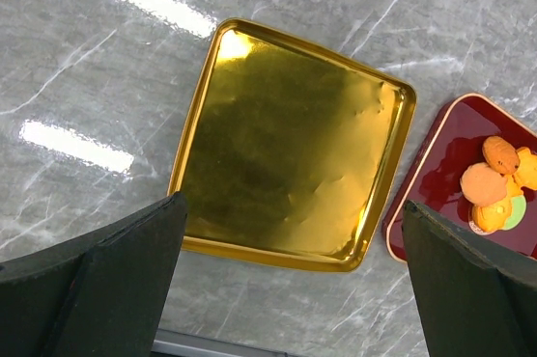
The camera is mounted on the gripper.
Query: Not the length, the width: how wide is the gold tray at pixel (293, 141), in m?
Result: About 0.181m, judging by the image.
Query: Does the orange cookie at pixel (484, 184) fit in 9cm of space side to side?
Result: Yes
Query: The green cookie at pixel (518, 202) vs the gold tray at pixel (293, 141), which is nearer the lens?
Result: The gold tray.
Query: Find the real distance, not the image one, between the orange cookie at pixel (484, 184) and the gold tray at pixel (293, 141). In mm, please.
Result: It comes to 188mm.
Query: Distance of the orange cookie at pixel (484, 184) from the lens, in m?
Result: Roughly 0.354m.
